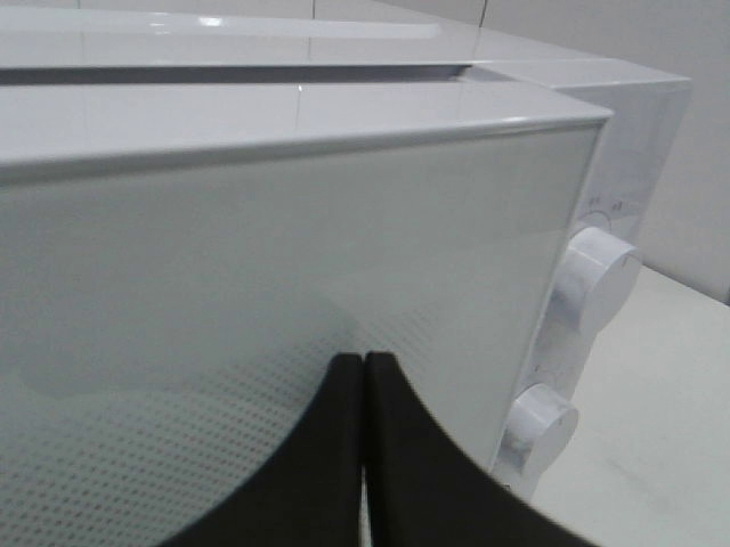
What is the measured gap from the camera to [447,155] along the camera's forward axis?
117 mm

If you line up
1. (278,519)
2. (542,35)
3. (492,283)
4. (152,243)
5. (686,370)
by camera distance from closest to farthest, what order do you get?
(278,519), (152,243), (492,283), (686,370), (542,35)

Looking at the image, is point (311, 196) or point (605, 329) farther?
point (605, 329)

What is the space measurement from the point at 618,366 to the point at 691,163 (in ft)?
0.785

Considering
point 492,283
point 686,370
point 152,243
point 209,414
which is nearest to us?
point 152,243

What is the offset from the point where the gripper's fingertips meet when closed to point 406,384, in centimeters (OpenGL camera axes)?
(0.8, 0.7, 2.0)

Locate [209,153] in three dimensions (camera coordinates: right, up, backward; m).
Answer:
(-0.023, 0.014, -0.085)

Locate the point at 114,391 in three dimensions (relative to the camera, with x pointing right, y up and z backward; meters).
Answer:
(-0.040, -0.023, -0.090)

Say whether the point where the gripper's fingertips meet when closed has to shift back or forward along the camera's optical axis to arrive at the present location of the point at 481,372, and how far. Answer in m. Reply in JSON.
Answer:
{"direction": "forward", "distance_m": 0.050}

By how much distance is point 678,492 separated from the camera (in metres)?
0.350

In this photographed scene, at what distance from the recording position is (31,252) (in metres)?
0.075

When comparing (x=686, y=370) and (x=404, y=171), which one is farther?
(x=686, y=370)

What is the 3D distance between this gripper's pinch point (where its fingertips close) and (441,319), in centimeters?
3.3

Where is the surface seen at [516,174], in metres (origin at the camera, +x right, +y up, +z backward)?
(0.037, 0.018, -0.135)

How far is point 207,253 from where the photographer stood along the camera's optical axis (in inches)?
3.57

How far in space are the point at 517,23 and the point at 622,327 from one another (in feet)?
1.222

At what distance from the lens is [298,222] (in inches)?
3.92

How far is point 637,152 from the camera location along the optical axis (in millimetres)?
210

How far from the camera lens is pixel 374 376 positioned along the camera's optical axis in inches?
4.09

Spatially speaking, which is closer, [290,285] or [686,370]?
[290,285]

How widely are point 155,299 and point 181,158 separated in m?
0.023

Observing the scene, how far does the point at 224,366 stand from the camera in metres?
0.102

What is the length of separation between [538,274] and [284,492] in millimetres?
117

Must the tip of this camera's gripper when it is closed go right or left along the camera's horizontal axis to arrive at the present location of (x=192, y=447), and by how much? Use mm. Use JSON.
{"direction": "left", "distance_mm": 32}

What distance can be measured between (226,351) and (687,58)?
588mm

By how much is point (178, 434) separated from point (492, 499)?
60 mm

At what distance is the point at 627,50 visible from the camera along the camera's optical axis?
1.904 ft
